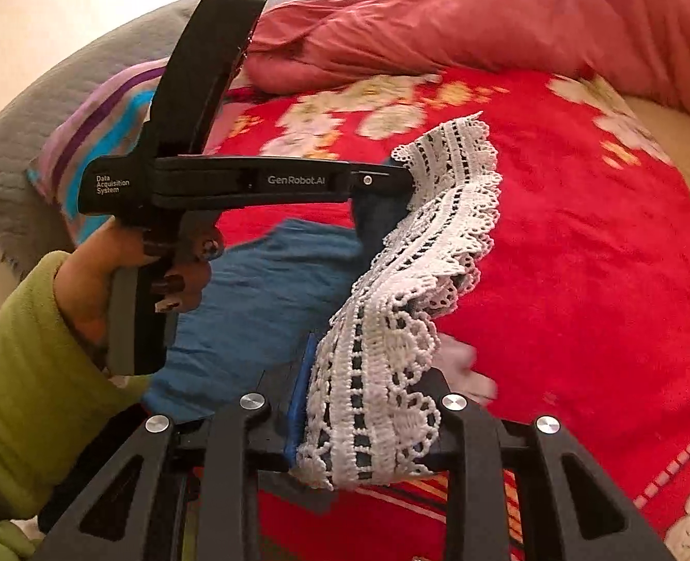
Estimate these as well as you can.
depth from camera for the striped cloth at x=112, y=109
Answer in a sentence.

Relative to the camera, the striped cloth at x=112, y=109 sits at a depth of 21.9 inches.

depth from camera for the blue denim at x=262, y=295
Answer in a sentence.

Relative to the camera, the blue denim at x=262, y=295 sits at a depth of 10.9 inches.

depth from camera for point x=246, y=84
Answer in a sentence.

Relative to the camera, point x=246, y=84 sits at a depth of 33.7 inches.

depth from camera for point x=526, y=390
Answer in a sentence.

Relative to the camera, point x=526, y=390 sits at a depth of 6.0 inches.

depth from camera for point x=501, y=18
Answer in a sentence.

Relative to the camera, point x=501, y=18 sits at a depth of 14.5 inches.

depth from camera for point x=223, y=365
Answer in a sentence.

Relative to the camera, point x=223, y=365 sits at a depth of 9.6 inches.

